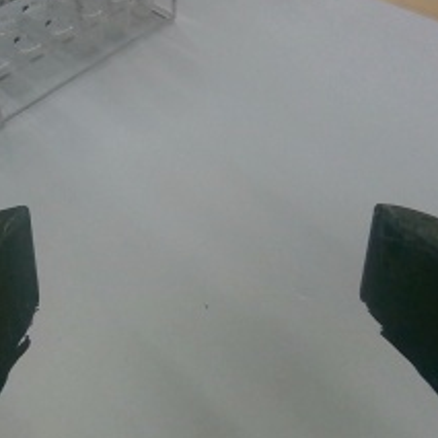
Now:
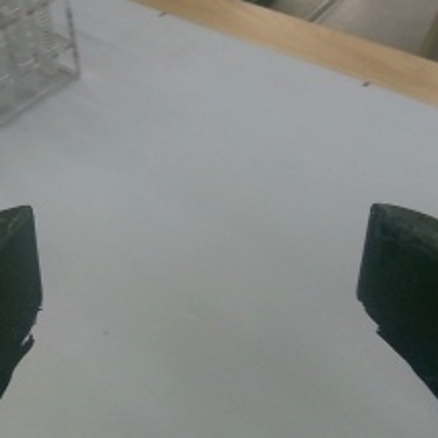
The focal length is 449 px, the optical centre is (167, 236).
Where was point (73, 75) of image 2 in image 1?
[166, 17]
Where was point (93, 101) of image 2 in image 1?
[188, 49]
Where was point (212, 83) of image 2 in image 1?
[322, 37]
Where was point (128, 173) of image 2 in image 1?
[227, 131]
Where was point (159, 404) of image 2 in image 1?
[263, 393]
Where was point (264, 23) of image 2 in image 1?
out of view
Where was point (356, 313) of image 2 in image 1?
out of view
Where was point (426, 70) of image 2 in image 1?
out of view
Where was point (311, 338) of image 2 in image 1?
out of view
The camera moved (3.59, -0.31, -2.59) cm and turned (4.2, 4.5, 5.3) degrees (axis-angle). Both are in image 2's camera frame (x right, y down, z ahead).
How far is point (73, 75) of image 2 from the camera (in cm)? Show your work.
Same point in image 1: (166, 17)
Lens distortion: small
Without the rotation = (166, 17) rotated by (-4.2, -4.5, -5.3) degrees = (113, 58)
Parallax in x = 113 − 73 = 40 px
Pixels from centre = 113 − 167 = -54 px
Depth = (focal length × move right − pixels from centre × move ahead) / parallax = (449 × 3.59 − (-54) × (-2.59)) / 40 = (1611.91 − 139.86) / 40 = 1472.05 / 40 = 36.8 cm
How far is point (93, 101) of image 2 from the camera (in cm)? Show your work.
Same point in image 1: (188, 49)
Lens distortion: small
Without the rotation = (188, 49) rotated by (-4.2, -4.5, -5.3) degrees = (137, 87)
Parallax in x = 137 − 93 = 44 px
Pixels from centre = 137 − 167 = -30 px
Depth = (focal length × move right − pixels from centre × move ahead) / parallax = (449 × 3.59 − (-30) × (-2.59)) / 44 = (1611.91 − 77.7) / 44 = 1534.21 / 44 = 34.9 cm
